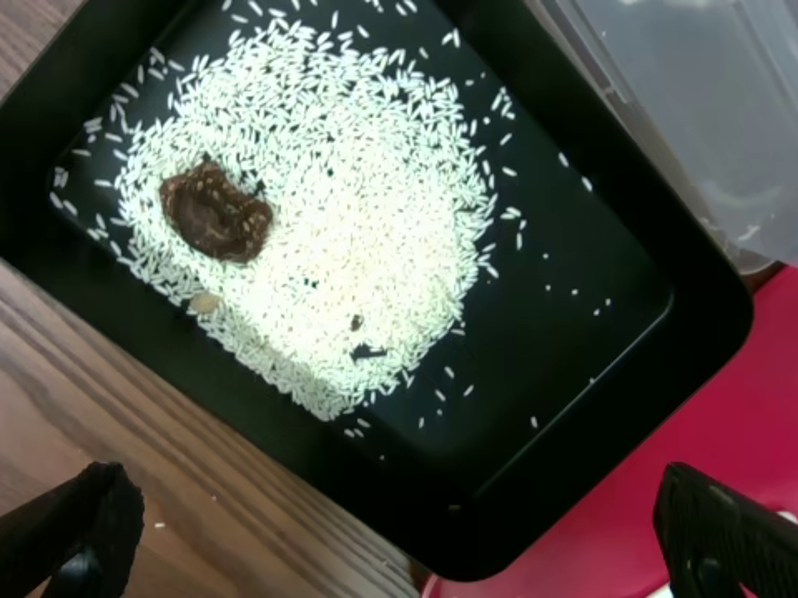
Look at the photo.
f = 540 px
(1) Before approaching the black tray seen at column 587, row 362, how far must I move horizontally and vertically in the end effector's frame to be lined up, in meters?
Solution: Right by 0.095 meters and down by 0.074 meters
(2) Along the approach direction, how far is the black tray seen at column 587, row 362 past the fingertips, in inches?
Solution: Around 6.2 inches
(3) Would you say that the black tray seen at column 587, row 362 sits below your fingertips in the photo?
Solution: No
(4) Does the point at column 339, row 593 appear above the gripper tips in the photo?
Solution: No
